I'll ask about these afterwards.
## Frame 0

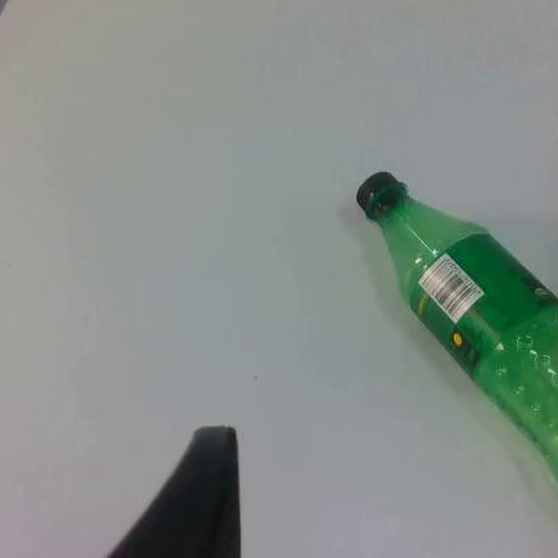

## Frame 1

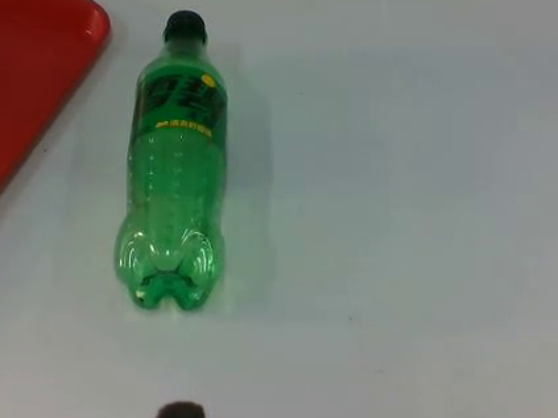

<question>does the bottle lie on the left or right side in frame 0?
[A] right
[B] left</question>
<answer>[A] right</answer>
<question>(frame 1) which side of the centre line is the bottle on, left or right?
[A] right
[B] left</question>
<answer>[B] left</answer>
